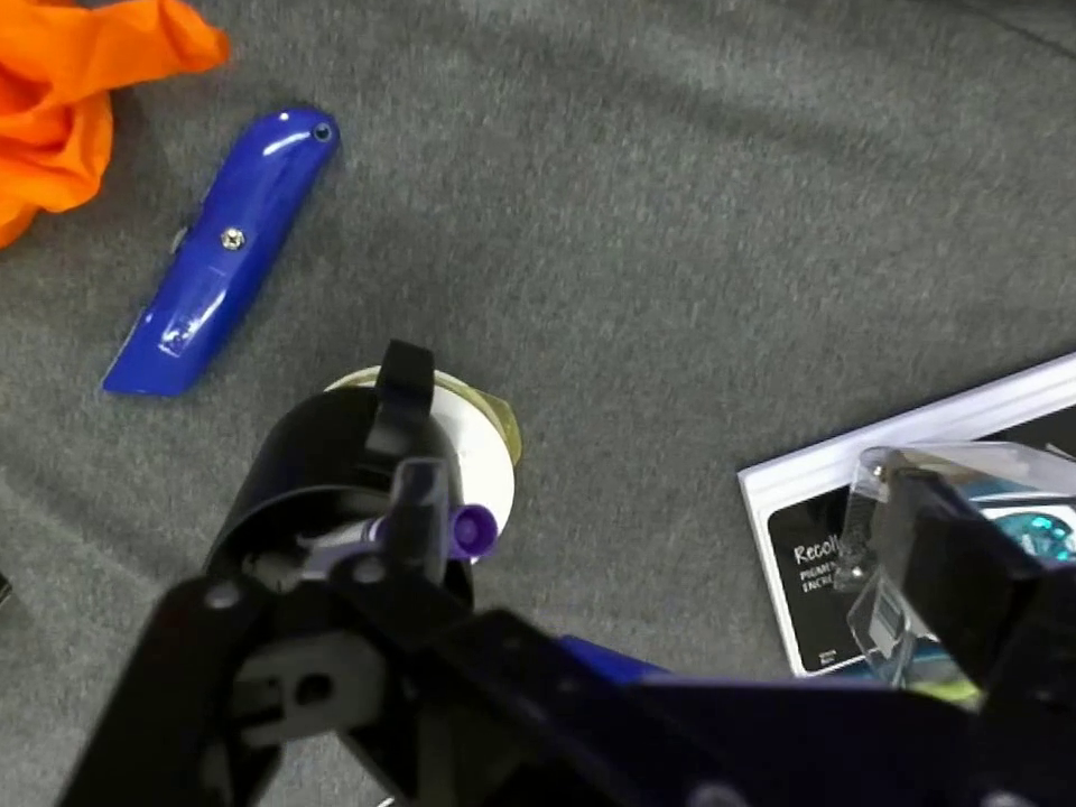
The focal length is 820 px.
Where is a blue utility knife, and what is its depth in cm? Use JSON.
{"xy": [222, 263], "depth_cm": 32.1}
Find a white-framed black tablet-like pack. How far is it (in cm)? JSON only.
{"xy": [947, 432], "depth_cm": 39.5}
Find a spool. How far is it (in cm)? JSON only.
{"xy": [488, 453], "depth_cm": 35.0}
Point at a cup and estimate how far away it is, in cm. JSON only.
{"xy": [284, 447], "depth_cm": 27.0}
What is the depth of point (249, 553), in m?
0.274
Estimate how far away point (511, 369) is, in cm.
36.5
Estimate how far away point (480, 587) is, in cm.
40.5
